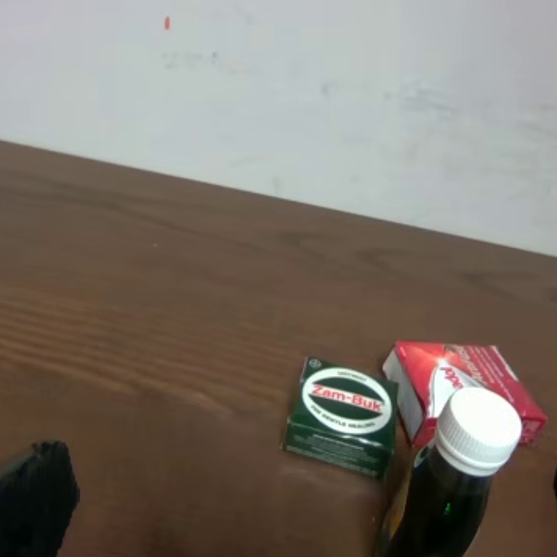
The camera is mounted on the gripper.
**Question:** Measure the sideways offset of the green Zam-Buk box at (342, 418) from the jaws. In inches, please. Answer in a sentence.
**Answer:** The left/right displacement of the green Zam-Buk box at (342, 418) relative to the tool tip is 1 inch to the right.

**Question:** How far is the green Zam-Buk box at (342, 418) beyond where the jaws currently end, along the gripper axis, in inches? Answer in a sentence.
**Answer:** The fingertips would come level with the green Zam-Buk box at (342, 418) after a forward move of 6 inches.

**Question:** Quick one: in the hand's frame, is the bottle at (430, 523) up or down from the tool line, and how far, in inches? Answer in a sentence.
**Answer:** The up/down move of the end effector in its own frame that lines it up with the bottle at (430, 523) is 4 inches down.

**Question:** Quick one: lateral offset from the jaws to the red box at (430, 367), in inches? Answer in a sentence.
**Answer:** Seen from the wrist camera, the red box at (430, 367) is offset from the fingertips by 3 inches to the right.

